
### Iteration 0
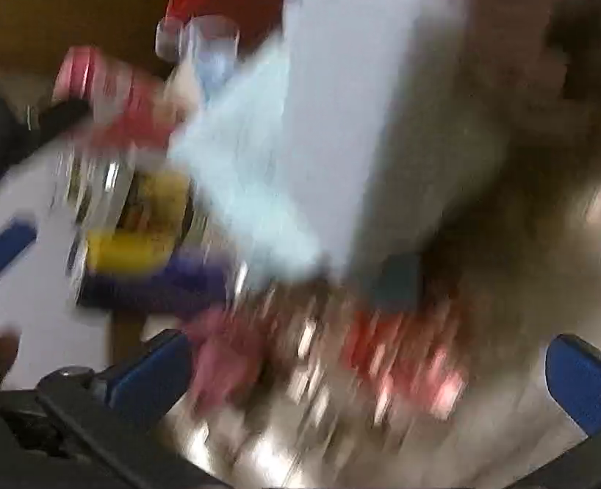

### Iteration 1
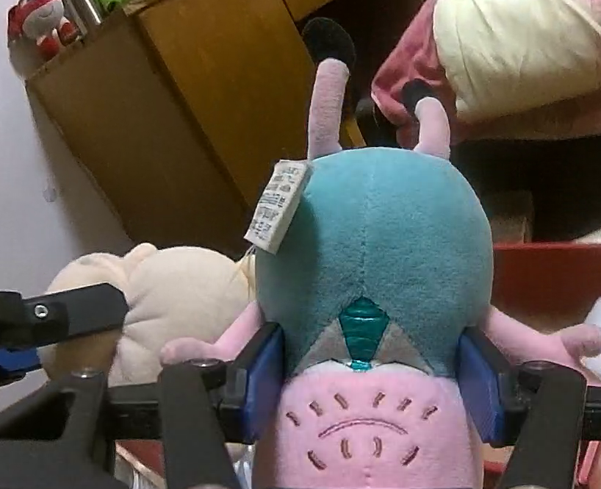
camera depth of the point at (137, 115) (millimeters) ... 925
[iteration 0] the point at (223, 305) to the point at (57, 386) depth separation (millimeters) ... 292
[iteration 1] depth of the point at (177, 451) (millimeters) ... 70
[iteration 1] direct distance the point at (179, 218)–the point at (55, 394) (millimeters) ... 1017
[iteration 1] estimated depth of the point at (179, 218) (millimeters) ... 1081
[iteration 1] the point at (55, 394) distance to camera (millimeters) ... 86
